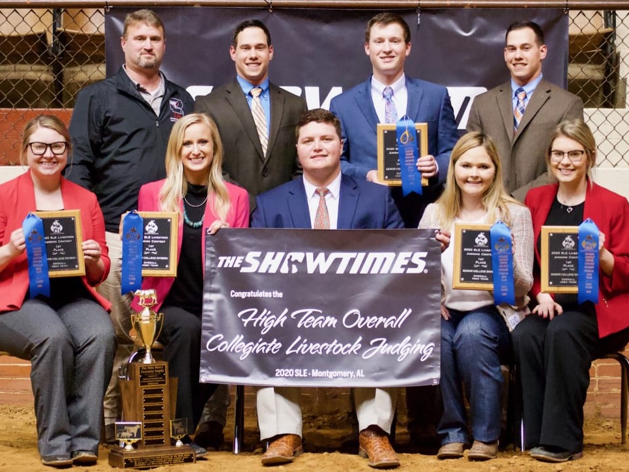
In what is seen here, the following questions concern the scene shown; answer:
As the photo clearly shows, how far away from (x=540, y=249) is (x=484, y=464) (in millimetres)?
1068

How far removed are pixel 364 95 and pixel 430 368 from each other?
1.65 m

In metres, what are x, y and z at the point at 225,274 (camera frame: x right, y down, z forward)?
(-0.43, 0.19, 4.46)

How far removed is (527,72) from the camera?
5.21 metres

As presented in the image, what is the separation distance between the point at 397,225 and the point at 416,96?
0.89 metres

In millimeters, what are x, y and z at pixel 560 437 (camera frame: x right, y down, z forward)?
(1123, 917, 4270)

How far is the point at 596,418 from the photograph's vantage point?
19.0 ft

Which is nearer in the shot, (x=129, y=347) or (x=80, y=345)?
(x=80, y=345)

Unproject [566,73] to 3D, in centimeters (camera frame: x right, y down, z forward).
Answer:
(149, -96, 554)

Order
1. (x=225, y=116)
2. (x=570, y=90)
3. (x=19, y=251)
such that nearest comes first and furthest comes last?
(x=19, y=251), (x=225, y=116), (x=570, y=90)

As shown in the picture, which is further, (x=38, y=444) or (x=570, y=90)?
(x=570, y=90)

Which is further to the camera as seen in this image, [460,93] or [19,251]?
[460,93]

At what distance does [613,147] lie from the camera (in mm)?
6284

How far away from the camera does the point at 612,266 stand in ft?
14.6

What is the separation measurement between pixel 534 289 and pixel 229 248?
1.51m

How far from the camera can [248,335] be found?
4.43 metres

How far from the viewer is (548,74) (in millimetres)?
5570

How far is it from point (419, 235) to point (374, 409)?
846 mm

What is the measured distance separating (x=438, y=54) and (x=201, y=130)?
65.5 inches

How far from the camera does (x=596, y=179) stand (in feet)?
19.0

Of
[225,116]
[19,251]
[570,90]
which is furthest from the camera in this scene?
[570,90]

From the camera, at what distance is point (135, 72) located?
17.1 ft

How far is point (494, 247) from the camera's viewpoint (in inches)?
170
